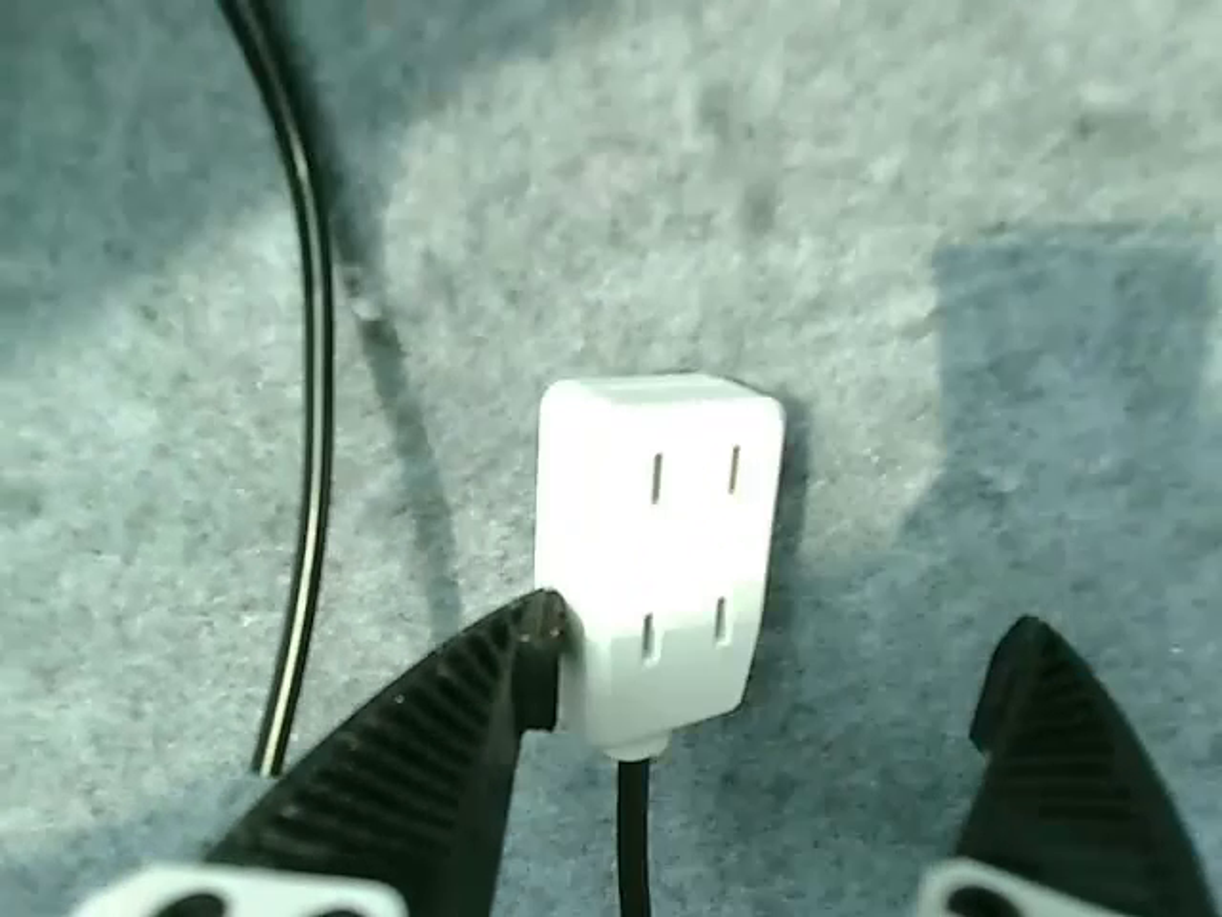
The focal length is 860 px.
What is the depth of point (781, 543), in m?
0.139
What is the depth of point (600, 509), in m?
0.111
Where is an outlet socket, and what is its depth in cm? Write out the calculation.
Pixel: (659, 554)
Endpoints: (651, 754), (662, 374)
Apparent span = sqrt((662 - 651)^2 + (754 - 374)^2) = 380 px
Physical span: about 5.5 cm
Distance = focal length * physical span / apparent span = 860 * 5.5 / 380 = 12.4 cm
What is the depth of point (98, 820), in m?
0.167
